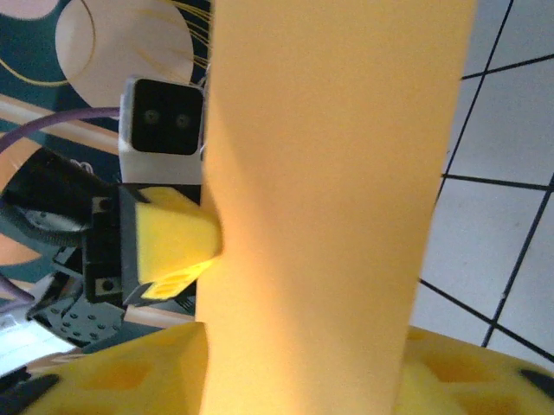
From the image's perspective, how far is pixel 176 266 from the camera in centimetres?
13.9

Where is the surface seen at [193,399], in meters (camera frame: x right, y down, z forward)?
(-0.020, 0.045, 0.081)

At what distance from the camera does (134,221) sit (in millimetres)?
146

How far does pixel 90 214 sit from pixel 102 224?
6.2 centimetres

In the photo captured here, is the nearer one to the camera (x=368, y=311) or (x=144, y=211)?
(x=368, y=311)

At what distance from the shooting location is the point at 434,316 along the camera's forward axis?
0.29m

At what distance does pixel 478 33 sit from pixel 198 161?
0.31 meters

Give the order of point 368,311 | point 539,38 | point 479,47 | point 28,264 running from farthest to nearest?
point 28,264, point 479,47, point 539,38, point 368,311

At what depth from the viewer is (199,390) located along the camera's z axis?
87 millimetres

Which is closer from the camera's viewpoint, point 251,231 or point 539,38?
point 251,231

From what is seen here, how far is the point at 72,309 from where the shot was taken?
27.3 centimetres

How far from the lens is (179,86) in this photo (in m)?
0.20

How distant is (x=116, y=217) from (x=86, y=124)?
58.0cm

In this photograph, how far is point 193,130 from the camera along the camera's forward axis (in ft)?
0.69

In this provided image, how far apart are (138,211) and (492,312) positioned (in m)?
0.24

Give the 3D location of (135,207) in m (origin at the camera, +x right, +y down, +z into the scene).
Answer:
(-0.060, -0.001, 0.145)

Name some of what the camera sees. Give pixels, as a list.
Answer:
- paper (338, 173)

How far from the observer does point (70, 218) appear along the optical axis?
0.24 meters
